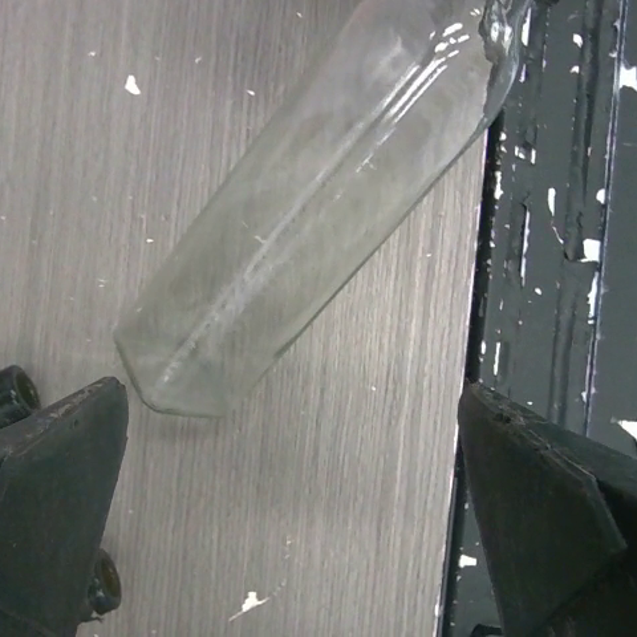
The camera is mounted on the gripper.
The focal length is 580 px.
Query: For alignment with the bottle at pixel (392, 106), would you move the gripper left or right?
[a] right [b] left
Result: a
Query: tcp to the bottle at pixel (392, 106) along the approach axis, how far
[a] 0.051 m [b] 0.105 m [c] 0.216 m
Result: b
